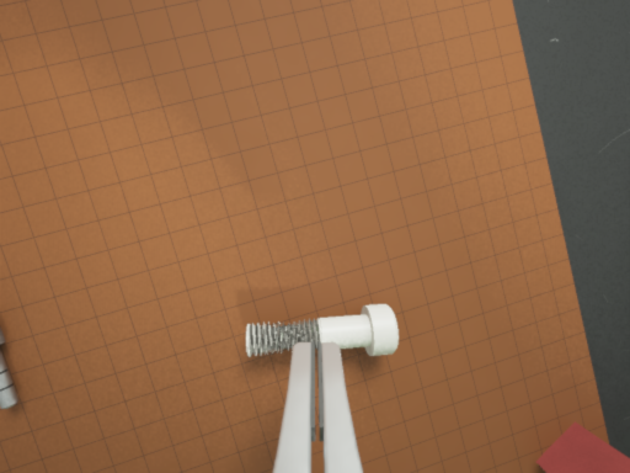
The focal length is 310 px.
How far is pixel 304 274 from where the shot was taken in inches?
6.60

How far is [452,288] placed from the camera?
17.7 cm

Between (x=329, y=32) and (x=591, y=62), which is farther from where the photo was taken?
(x=591, y=62)

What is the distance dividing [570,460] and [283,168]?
9.04 inches

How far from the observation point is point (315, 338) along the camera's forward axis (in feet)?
0.500

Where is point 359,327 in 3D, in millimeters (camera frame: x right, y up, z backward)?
(22, -44, -153)

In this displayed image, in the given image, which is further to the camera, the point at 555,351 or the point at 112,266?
the point at 555,351

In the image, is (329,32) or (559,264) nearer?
(329,32)

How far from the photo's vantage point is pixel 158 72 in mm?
155

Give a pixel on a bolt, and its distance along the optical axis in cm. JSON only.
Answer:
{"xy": [335, 329], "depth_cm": 15.1}

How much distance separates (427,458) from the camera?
180mm

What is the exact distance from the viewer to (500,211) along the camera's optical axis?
7.03 inches

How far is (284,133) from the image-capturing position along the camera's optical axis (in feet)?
0.535

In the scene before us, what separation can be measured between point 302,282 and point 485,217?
110 millimetres

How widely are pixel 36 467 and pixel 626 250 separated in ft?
1.151

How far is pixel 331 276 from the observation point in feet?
0.555

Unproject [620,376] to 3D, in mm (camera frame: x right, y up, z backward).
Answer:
(192, -88, -196)

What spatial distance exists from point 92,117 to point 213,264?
0.092m
